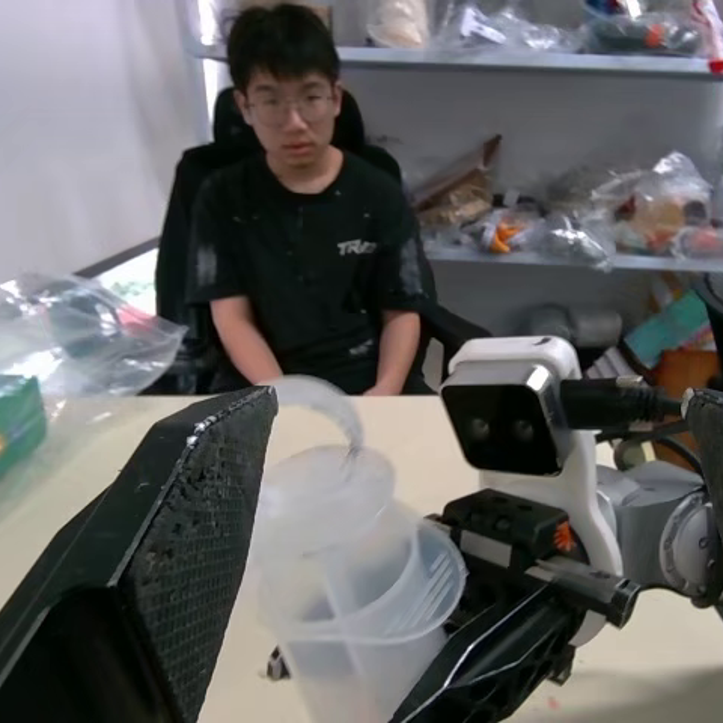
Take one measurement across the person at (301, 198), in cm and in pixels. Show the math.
Physical size ≈ 38.4 cm
Edges: (197, 196), (408, 202)
Size in the image = √((408 − 197)² + (202 − 196)²) = 211 px
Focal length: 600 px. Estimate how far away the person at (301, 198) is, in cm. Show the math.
Distance from the camera = focal length × physical size ÷ size in the image = 600 × 38.4 ÷ 211 = 109.2 cm
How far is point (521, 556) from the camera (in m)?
0.19
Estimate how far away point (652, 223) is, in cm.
147.7
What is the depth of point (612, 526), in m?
0.25
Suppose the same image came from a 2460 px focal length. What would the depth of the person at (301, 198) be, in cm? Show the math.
Distance from the camera = focal length × physical size ÷ size in the image = 2460 × 38.4 ÷ 211 = 447.7 cm
